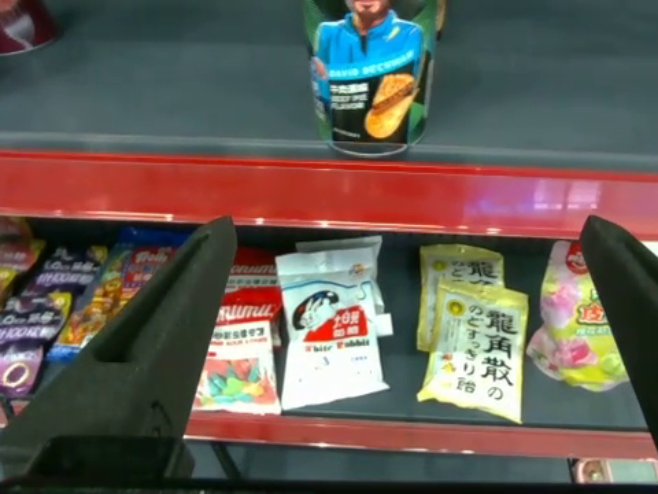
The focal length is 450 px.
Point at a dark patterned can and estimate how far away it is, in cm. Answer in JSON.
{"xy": [370, 36], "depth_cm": 20.7}
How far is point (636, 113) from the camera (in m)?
0.291
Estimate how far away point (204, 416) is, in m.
0.585
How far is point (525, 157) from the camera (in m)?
0.258
